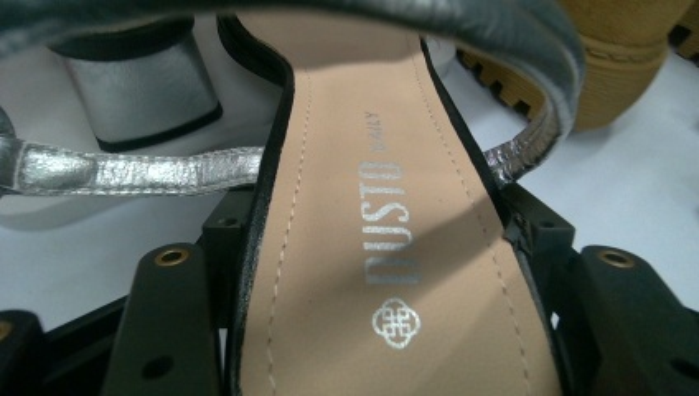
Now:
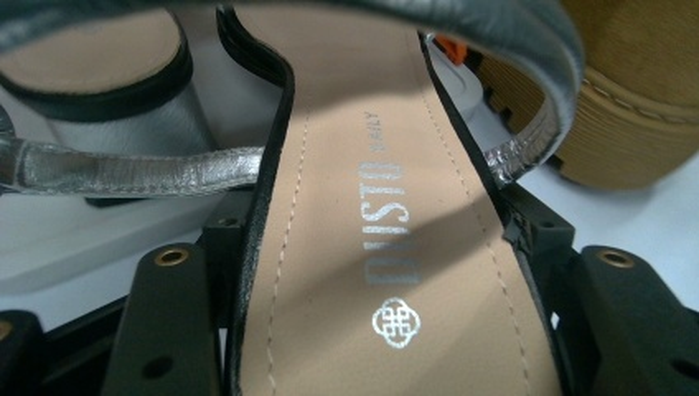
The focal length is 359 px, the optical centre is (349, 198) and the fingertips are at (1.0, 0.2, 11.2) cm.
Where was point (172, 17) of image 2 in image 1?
out of view
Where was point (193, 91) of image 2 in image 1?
[195, 41]
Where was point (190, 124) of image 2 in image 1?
[193, 71]
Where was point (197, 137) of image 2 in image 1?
[199, 85]
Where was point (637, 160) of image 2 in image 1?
[592, 97]
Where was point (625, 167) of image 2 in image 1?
[583, 105]
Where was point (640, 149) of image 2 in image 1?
[594, 86]
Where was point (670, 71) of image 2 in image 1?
[613, 13]
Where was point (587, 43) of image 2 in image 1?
out of view
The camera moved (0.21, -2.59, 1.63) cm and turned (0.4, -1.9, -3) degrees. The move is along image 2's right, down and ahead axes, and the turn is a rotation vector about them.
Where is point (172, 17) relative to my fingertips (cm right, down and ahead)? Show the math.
Same point in image 1: out of view, so can't triangulate
Depth by eye ≈ 12.0 cm
Right of the camera = (x - centre x) · depth / focal length = (172 - 349) · 12.0 / 359 = -5.9 cm
Down from the camera = (y - centre y) · depth / focal length = (17 - 198) · 12.0 / 359 = -6.1 cm
Offset = (right, down, depth) - fingertips = (-5.9, -6.1, 12.0) - (1.0, 0.2, 11.2) = (-6.9, -6.3, 0.8) cm
Between the fingers? no
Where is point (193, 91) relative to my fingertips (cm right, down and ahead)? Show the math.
Same point in image 1: (195, 41)
Lens distortion: small
With the camera's turn undone = (195, 41) rotated by (-0.4, 1.9, 3) degrees = (218, 39)
Parallax in y = 39 - 91 = -52 px
Pixels from centre = 39 - 198 = -159 px
Depth = (focal length · move down - pixels from centre · move ahead) / parallax = (359 · (-2.59) - (-159) · 1.63) / (-52) = (-929.81 - (-259.17)) / (-52) = -670.64 / (-52) = 12.9 cm
Right of the camera = (x - centre x) · depth / focal length = (193 - 349) · 12.9 / 359 = -5.6 cm
Down from the camera = (y - centre y) · depth / focal length = (91 - 198) · 12.9 / 359 = -3.8 cm
Offset = (right, down, depth) - fingertips = (-5.6, -3.8, 12.9) - (1.0, 0.2, 11.2) = (-6.6, -4.0, 1.7) cm
Between the fingers? no
